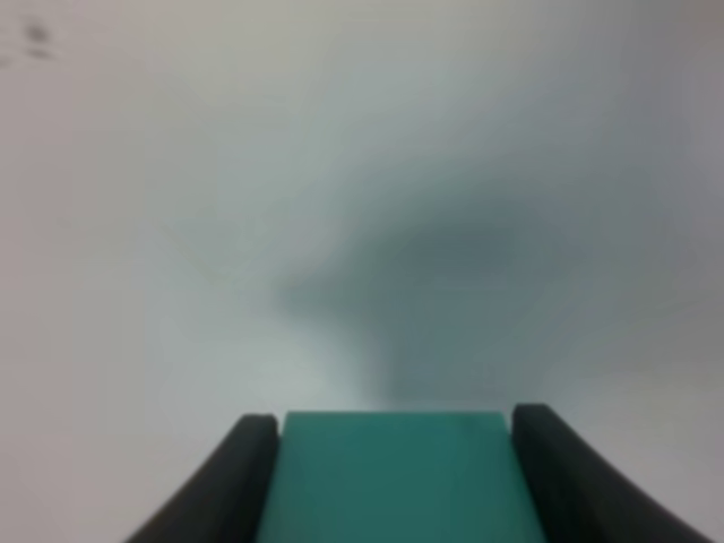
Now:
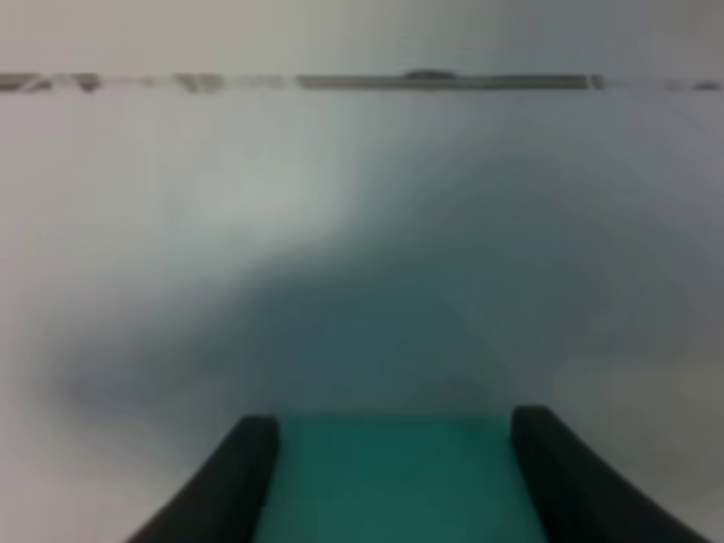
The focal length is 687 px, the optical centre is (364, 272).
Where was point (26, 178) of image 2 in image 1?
out of view
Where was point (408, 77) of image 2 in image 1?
out of view
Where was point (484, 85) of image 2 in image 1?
out of view
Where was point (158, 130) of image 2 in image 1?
out of view
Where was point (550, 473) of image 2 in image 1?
on the gripper
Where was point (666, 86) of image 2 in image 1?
out of view
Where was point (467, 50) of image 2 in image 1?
out of view
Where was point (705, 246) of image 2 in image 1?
out of view
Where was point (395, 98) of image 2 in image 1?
out of view
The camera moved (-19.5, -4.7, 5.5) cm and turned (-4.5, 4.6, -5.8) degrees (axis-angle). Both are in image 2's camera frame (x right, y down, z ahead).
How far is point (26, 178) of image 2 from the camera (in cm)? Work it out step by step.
Same point in image 1: out of view, so can't triangulate
Depth ≈ 12.2 cm
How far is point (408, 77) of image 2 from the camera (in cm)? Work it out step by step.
Same point in image 1: out of view, so can't triangulate
Depth ≈ 11.6 cm
